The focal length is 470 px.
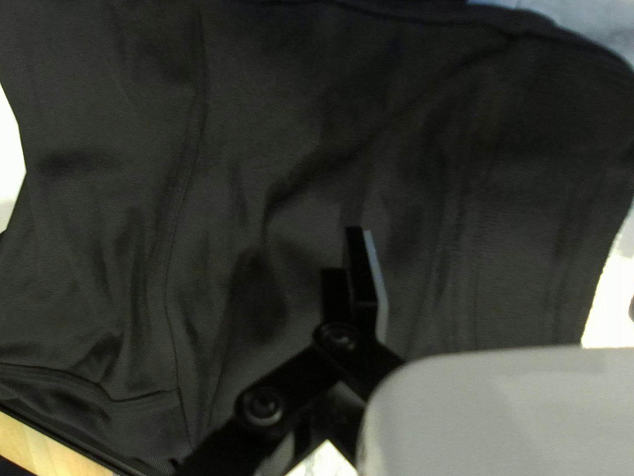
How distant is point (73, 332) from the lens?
0.832 feet

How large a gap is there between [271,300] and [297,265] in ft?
0.070

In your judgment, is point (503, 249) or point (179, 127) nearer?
point (503, 249)

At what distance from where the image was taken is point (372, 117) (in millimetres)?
159

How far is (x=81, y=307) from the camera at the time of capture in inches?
9.61

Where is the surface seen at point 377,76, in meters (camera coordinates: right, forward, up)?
(0.019, 0.154, 0.051)

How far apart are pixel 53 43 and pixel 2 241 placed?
113 millimetres

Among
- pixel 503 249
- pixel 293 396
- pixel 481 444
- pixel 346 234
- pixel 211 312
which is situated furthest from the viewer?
pixel 211 312

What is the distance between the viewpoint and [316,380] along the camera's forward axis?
9.7 centimetres

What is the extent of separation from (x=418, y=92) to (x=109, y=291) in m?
0.173

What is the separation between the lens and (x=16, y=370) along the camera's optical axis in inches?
10.34

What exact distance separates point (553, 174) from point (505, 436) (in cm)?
10.5

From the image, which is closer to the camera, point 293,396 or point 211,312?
point 293,396

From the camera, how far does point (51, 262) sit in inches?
9.17

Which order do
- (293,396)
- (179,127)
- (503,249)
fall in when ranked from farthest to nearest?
1. (179,127)
2. (503,249)
3. (293,396)

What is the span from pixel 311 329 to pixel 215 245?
54 mm

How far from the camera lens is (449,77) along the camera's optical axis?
146mm

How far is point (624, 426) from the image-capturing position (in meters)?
0.065

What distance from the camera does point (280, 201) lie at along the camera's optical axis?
0.595ft

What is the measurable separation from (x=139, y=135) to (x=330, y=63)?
87 mm

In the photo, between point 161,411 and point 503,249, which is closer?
point 503,249

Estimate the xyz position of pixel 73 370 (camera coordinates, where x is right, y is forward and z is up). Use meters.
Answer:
(-0.136, 0.261, -0.074)

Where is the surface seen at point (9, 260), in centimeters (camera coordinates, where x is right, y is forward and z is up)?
(-15.8, 24.0, -1.1)
